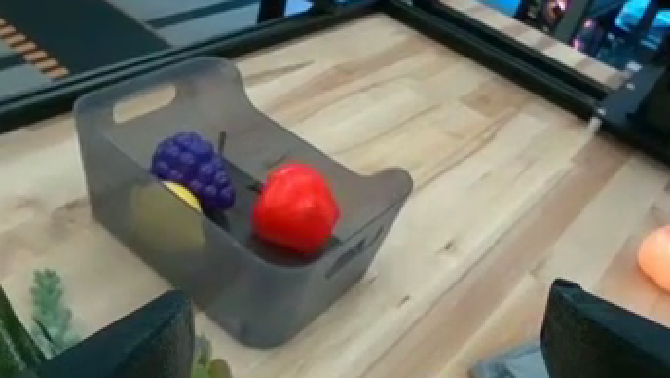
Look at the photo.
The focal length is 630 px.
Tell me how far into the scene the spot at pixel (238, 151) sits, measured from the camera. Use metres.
Approximately 0.511 m.
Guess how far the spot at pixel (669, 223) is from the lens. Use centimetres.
It's about 60.0 cm away.
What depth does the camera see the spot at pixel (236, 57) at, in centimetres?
It's roughly 65.8 cm from the lens.
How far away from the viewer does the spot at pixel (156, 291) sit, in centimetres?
Its depth is about 39.7 cm.
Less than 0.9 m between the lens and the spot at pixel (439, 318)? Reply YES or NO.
YES
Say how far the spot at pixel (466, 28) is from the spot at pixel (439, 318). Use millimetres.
roughly 505 mm
